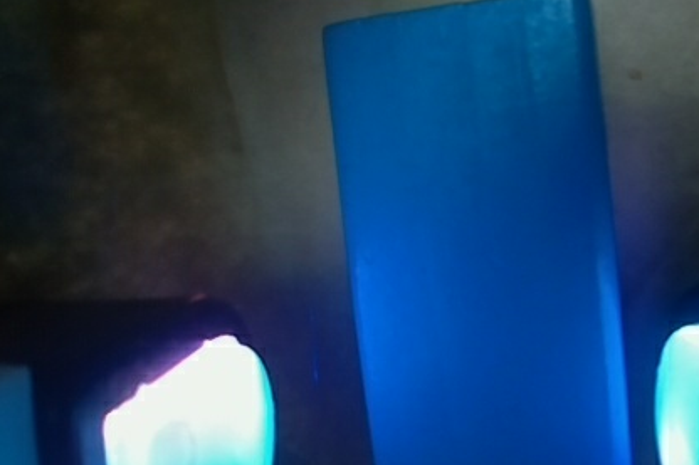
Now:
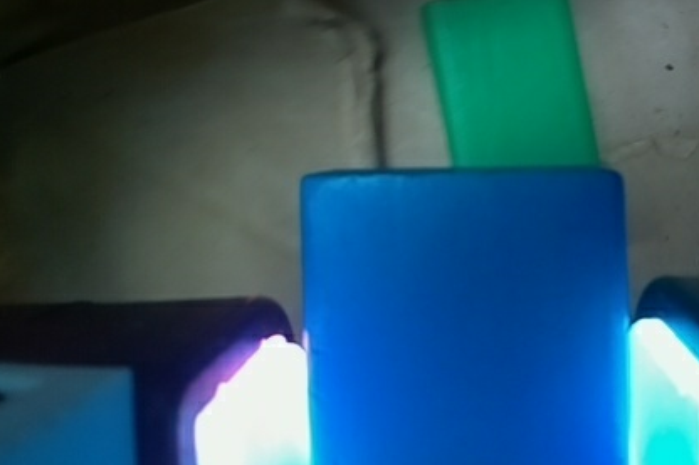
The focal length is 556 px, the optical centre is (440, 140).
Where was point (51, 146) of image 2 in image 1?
out of view
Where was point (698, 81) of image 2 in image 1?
out of view
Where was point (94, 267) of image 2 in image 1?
out of view
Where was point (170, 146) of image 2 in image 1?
out of view
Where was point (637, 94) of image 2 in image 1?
out of view
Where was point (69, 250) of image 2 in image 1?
out of view
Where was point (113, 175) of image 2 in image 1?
out of view
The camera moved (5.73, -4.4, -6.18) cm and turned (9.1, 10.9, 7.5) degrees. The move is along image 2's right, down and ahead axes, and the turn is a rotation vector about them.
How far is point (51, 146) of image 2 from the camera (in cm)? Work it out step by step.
In image 1: out of view, so can't triangulate
Estimated depth ≈ 15.4 cm
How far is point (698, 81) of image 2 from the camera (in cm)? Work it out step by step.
In image 1: out of view, so can't triangulate
Estimated depth ≈ 13.0 cm
